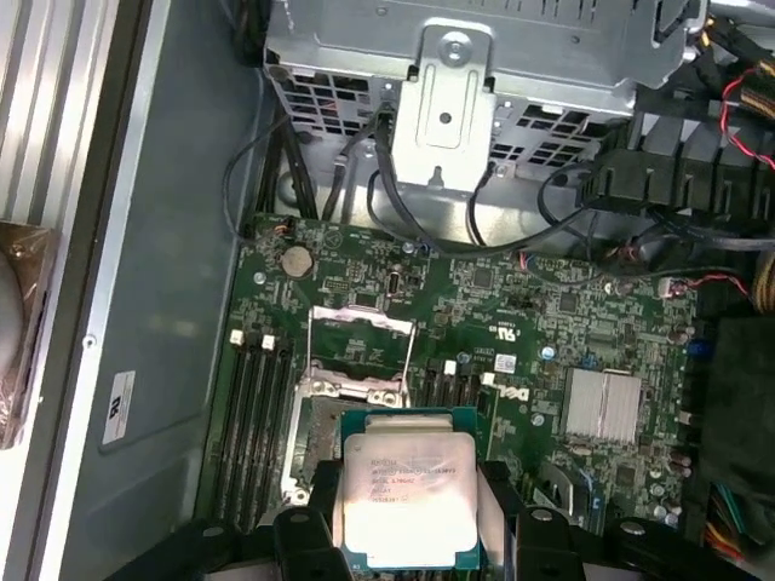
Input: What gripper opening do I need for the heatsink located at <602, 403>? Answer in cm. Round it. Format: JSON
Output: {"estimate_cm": 5}
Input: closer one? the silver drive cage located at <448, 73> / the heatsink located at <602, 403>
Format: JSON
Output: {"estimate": "silver drive cage"}
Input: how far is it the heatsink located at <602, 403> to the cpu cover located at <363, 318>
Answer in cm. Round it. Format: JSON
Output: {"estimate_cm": 16}
